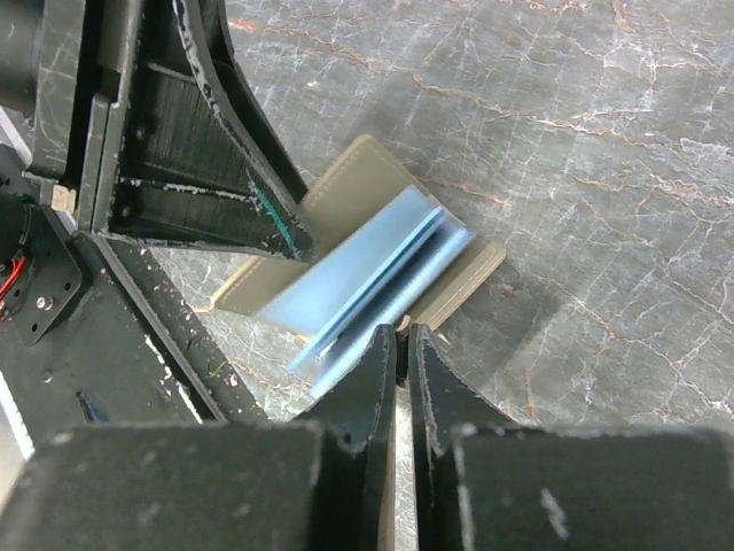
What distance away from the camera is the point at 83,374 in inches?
13.86

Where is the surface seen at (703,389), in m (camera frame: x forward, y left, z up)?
(0.191, -0.139, -0.047)

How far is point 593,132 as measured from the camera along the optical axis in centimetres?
23.6

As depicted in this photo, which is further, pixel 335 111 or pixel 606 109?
pixel 335 111

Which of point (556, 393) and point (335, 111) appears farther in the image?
point (335, 111)

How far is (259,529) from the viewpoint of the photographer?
1.19 inches

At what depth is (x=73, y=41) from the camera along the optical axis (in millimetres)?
153

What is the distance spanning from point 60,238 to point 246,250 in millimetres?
260

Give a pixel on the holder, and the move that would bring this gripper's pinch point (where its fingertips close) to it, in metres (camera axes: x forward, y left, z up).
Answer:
[344, 201], offset (0.074, 0.021, 0.051)

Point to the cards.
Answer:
(368,281)

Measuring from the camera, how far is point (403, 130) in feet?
0.94

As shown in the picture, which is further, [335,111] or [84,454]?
[335,111]

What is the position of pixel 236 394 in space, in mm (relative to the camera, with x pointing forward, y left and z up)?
(301, 76, -71)

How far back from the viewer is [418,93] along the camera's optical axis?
0.29 meters

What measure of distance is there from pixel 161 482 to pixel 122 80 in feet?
0.51

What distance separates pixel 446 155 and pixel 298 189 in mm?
86

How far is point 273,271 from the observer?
22.2 cm

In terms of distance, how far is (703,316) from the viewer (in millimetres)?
197

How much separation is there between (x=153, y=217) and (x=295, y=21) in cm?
22.2
